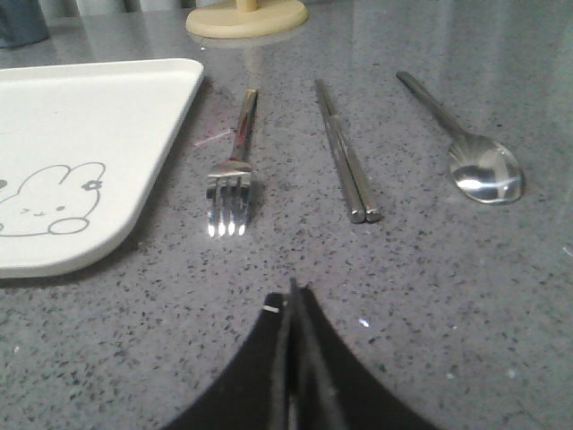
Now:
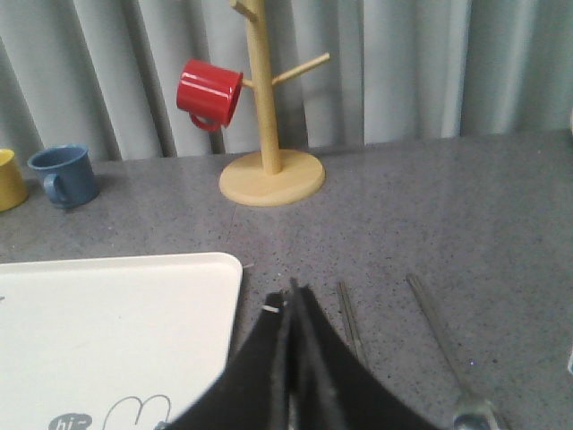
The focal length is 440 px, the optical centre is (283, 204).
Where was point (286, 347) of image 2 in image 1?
on the gripper
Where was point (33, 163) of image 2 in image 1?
out of view
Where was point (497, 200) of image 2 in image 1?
[501, 23]
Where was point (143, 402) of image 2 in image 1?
[72, 168]
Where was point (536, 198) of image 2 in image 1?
[545, 20]
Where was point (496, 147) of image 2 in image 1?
out of view
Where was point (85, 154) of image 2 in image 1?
out of view
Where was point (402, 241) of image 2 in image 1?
[392, 53]
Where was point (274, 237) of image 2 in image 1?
[245, 57]
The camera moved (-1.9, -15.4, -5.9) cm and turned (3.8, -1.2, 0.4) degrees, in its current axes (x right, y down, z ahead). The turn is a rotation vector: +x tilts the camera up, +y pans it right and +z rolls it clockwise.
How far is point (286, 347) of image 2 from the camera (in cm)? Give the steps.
In image 1: it moves with the camera, so can't triangulate
Depth by eye ≈ 8.7 cm
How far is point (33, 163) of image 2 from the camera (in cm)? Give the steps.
In image 1: out of view, so can't triangulate
Depth by eye ≈ 58.9 cm
